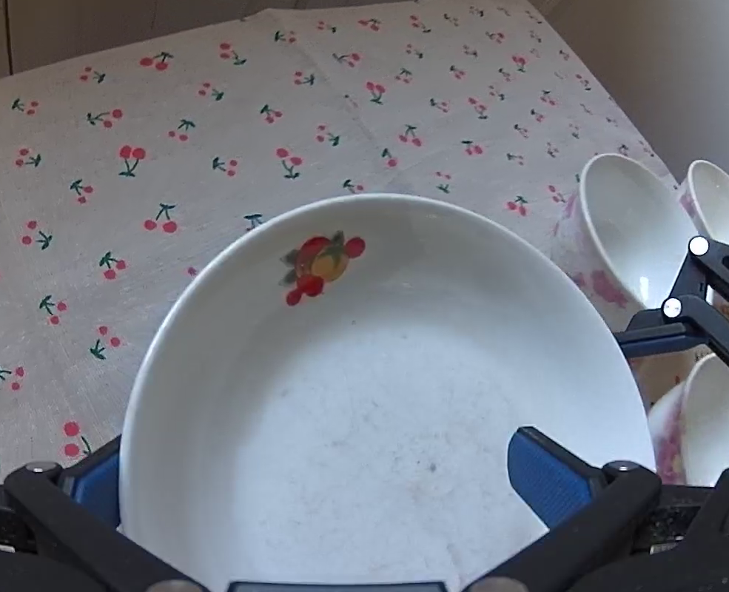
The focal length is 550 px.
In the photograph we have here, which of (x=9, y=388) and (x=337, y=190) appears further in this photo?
(x=337, y=190)

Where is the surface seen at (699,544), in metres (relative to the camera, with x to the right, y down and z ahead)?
(0.049, 0.035, 0.063)

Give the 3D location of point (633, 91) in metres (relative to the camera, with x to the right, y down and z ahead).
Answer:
(0.417, -0.313, 0.735)

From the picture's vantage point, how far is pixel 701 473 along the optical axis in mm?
277

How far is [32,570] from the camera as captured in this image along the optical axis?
5.5cm

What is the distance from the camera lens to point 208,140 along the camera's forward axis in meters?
0.246

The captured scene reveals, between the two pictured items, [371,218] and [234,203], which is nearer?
[371,218]

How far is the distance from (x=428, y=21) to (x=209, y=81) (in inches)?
7.10

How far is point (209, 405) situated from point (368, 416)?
0.053m

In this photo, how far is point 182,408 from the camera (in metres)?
0.134

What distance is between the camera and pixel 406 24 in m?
0.345

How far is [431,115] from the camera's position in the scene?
0.315m

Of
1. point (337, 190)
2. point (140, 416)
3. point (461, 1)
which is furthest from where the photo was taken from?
point (461, 1)

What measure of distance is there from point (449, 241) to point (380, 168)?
112mm

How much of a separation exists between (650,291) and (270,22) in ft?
0.927

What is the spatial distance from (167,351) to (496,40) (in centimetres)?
36.5

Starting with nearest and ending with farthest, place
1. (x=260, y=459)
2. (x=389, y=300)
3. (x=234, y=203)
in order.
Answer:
(x=260, y=459)
(x=389, y=300)
(x=234, y=203)

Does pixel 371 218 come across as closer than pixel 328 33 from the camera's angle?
Yes

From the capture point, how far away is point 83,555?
63mm

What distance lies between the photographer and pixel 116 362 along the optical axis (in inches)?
7.44

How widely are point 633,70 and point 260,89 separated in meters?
0.685

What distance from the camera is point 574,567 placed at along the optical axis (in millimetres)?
65

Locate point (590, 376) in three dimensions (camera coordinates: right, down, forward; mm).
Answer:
(83, 29, 188)
